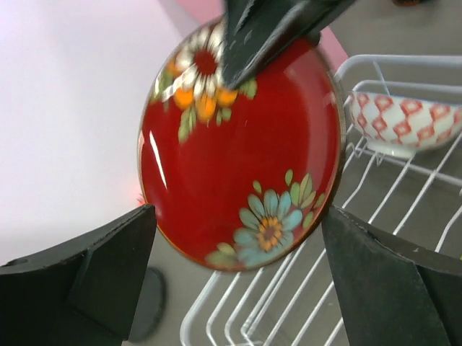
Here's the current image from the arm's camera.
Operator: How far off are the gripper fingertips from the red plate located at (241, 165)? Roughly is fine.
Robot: 5 centimetres
